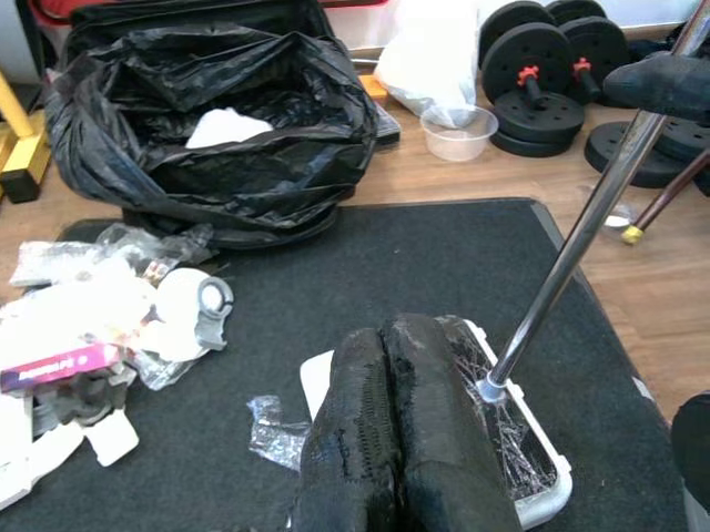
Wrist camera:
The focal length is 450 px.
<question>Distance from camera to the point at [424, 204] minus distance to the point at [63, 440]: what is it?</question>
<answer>34.2cm</answer>
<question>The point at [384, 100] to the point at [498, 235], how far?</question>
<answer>54.6cm</answer>
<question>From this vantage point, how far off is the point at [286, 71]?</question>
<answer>85.8cm</answer>
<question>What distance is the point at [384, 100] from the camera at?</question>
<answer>118.2cm</answer>
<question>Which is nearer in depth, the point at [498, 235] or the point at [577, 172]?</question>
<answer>the point at [498, 235]</answer>
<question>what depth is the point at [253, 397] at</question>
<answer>61.3cm</answer>
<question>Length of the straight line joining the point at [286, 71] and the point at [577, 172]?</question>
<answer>64.8cm</answer>
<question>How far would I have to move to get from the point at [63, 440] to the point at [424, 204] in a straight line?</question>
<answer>69.8cm</answer>
